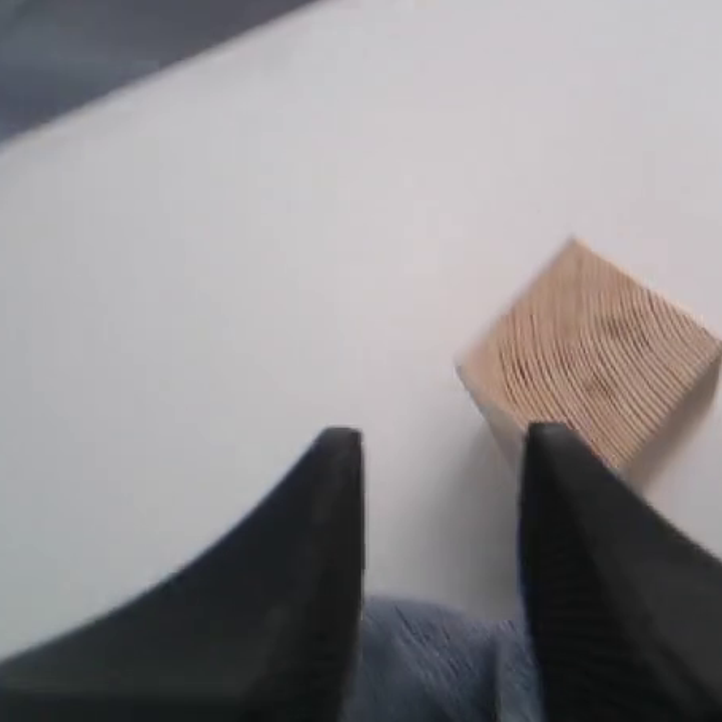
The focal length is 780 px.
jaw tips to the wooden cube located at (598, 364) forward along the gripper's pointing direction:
19.0 centimeters
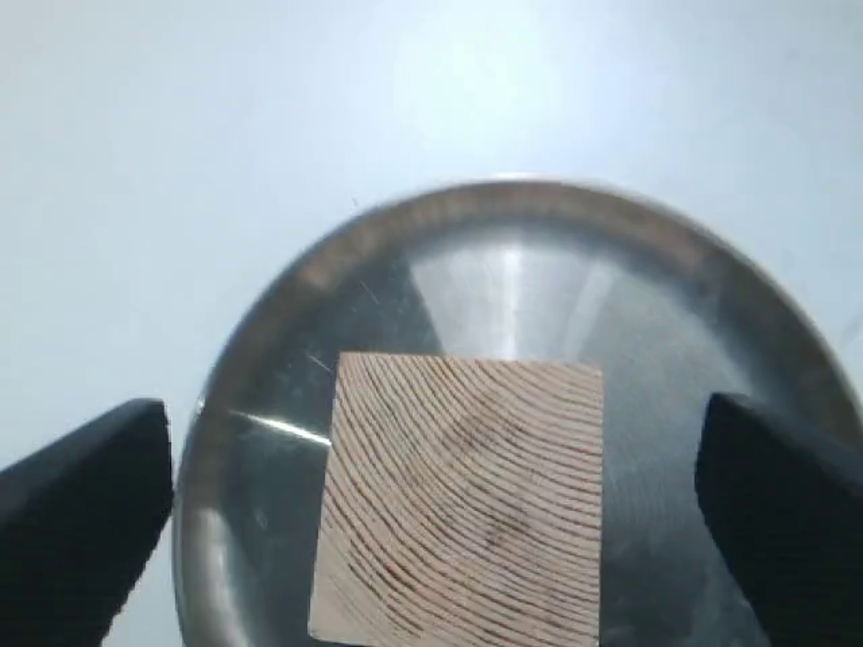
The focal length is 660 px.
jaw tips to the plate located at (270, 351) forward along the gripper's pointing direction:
15.8 centimeters
